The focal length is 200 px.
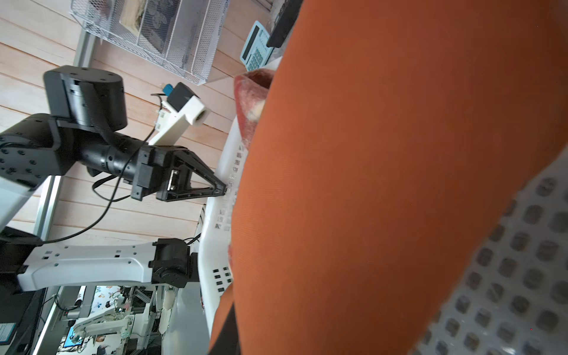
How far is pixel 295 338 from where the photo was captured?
0.056 m

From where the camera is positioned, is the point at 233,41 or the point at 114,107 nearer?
the point at 114,107

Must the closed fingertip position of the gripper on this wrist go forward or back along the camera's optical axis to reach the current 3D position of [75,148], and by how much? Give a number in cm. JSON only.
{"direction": "forward", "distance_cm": 16.0}

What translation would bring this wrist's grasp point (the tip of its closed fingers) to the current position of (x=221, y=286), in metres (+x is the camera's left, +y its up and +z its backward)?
(0.068, -0.082, -0.159)

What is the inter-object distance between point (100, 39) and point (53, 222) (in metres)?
0.526

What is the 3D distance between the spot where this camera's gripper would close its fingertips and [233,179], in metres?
0.209

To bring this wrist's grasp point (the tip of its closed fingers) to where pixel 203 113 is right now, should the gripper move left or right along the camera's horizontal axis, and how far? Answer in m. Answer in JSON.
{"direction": "left", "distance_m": 0.094}

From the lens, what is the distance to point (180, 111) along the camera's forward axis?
24.9cm

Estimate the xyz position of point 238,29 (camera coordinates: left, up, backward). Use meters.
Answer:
(0.121, 0.456, -0.666)

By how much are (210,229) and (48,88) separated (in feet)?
0.784

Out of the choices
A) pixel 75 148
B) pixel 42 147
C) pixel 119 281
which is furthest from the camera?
pixel 119 281

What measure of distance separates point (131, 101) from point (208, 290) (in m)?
0.626

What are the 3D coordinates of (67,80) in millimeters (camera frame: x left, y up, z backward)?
(228, 98, -218)

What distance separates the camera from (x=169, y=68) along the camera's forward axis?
59.3 cm

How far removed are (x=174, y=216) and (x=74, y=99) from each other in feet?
1.867

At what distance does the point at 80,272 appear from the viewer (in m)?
0.355

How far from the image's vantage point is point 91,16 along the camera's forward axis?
0.487 meters

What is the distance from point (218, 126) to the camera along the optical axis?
2.361 feet

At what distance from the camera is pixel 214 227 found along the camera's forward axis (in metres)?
0.290

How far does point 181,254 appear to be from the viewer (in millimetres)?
431

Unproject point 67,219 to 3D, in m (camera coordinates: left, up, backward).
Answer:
(0.641, -0.128, -0.616)

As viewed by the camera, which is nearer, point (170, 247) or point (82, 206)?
point (170, 247)

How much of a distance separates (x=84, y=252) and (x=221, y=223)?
0.941 ft

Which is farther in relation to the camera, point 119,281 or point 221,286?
point 119,281

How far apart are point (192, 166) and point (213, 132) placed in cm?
47.5

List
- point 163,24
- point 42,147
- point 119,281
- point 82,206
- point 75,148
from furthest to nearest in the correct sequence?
1. point 82,206
2. point 163,24
3. point 119,281
4. point 75,148
5. point 42,147

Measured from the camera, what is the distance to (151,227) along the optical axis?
709 mm
